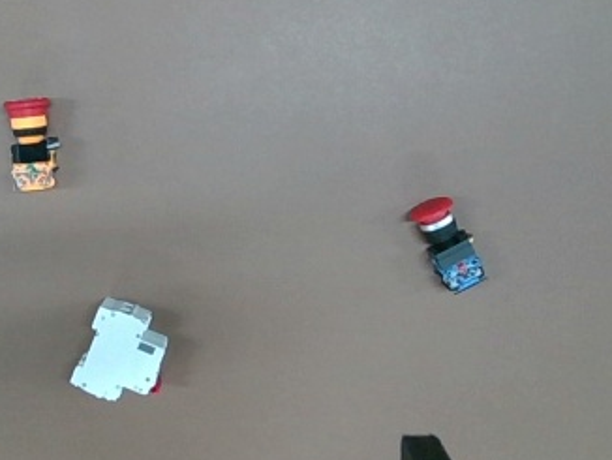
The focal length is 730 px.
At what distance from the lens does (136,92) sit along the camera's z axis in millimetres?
613

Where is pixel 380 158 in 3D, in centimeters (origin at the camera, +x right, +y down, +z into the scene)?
(6.3, -6.3, 64.3)

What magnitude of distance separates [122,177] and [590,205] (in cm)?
41.3

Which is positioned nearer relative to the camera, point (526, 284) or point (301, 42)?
point (301, 42)

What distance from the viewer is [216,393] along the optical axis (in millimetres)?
664

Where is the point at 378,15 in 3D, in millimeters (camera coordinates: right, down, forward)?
(61, -184, 623)

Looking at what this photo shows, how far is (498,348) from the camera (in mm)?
682

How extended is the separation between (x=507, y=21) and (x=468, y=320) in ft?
0.87

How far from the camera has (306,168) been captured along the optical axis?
2.095 feet

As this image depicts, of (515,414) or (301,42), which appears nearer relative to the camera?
(301,42)

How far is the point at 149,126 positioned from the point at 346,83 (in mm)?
175

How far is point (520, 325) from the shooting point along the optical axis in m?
0.68

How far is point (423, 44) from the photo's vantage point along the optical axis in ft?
2.07

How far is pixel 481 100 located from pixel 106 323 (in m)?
0.38

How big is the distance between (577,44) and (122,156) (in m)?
0.41

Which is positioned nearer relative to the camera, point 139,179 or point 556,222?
point 139,179

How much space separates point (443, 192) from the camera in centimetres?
65.4

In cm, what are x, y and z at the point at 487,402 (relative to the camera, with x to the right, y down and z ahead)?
(16.3, 15.6, 68.9)

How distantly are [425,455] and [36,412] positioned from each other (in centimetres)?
58.7

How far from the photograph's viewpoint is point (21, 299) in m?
0.63

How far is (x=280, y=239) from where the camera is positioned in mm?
647
